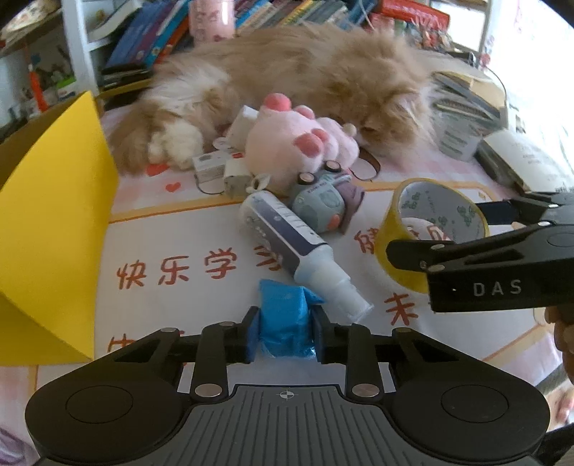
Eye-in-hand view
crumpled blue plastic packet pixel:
283,301
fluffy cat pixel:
287,79
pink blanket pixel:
Can't see any pink blanket.
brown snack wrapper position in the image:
Not visible.
